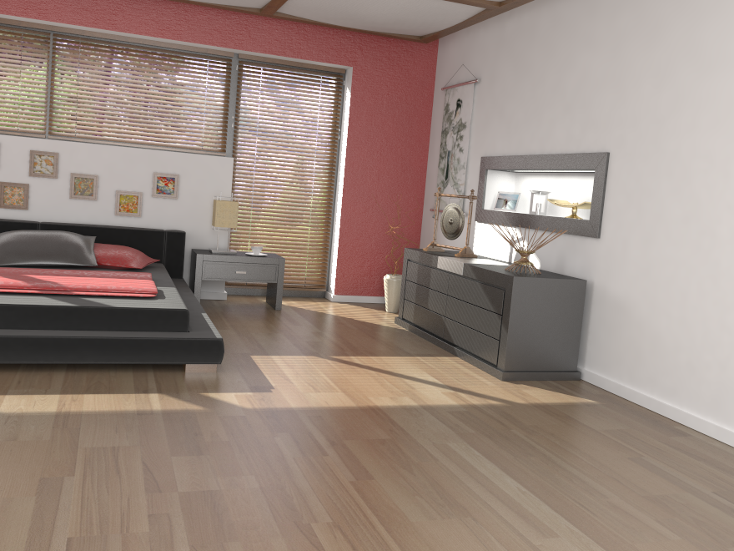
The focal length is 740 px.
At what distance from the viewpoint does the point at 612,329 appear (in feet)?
13.9

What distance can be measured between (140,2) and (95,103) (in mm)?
887

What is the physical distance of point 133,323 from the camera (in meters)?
3.88

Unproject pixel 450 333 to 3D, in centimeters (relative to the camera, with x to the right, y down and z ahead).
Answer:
(56, 39, 497)

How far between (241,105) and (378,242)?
5.64ft

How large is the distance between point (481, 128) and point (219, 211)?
2195 millimetres

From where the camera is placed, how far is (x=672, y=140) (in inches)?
151

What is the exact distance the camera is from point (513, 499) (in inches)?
101

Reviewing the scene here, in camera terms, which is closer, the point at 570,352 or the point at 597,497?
the point at 597,497

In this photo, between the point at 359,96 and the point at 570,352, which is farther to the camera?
the point at 359,96

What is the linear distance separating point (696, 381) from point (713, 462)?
0.57m

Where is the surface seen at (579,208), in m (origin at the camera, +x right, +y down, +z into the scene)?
(1.39, -0.44, 4.81)

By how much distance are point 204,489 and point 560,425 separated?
1780mm

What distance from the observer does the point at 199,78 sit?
6.34 metres

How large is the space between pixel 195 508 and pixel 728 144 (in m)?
2.87

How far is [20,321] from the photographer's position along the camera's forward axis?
370cm

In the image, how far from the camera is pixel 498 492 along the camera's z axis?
2.61m

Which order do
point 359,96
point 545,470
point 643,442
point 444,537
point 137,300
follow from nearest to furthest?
point 444,537 → point 545,470 → point 643,442 → point 137,300 → point 359,96

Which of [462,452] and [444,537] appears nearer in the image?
[444,537]

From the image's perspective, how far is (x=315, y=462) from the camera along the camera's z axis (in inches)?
109

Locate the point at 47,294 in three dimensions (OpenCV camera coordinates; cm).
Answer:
(-174, 10, 406)

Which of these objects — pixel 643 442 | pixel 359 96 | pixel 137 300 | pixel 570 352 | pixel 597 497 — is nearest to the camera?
pixel 597 497

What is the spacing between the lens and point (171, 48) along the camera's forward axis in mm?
6158
